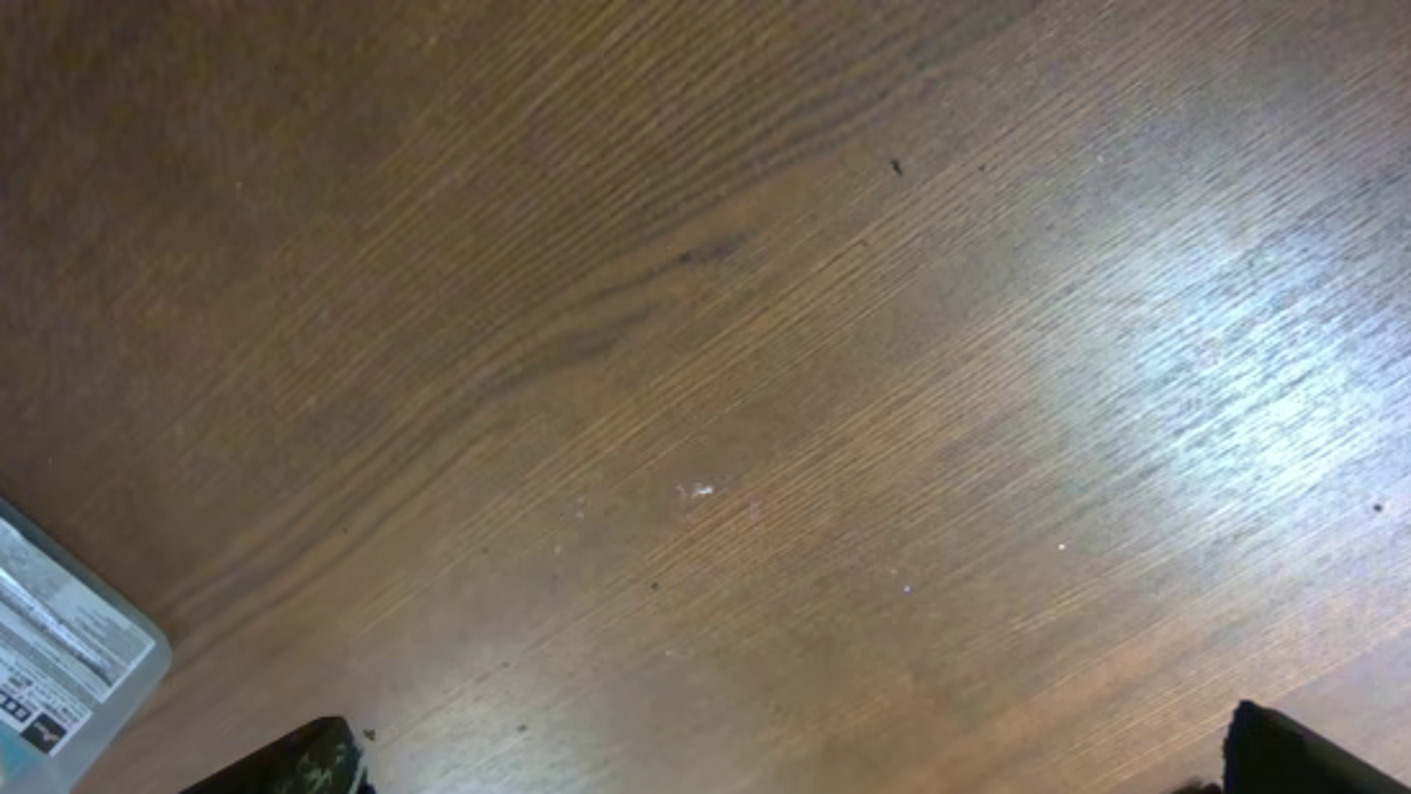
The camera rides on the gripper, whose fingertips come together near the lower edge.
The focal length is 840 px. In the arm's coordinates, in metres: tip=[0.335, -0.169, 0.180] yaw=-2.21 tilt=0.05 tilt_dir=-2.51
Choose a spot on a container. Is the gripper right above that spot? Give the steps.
Container: pixel (57, 653)
Spot straight below the gripper: (738, 316)
Offset right in the image ≈ -0.220 m
Offset up in the image ≈ -0.099 m
Image right, in the arm's axes = (cos(yaw), sin(yaw)) = (cos(-2.21), sin(-2.21)) = (-0.597, -0.803)
Image up, in the arm's axes = (-sin(yaw), cos(yaw)) = (0.803, -0.597)
Move = offset right × image right + offset up × image up = -0.220 × (-0.597, -0.803) + (-0.099) × (0.803, -0.597) = (0.052, 0.236) m
New position = tip + move = (0.335, -0.169) + (0.052, 0.236) = (0.387, 0.067) m
Length of the move = √(0.052² + 0.236²) = 0.242 m
Lined up (within 0.02 m)? 0.242 ≥ 0.02, so no
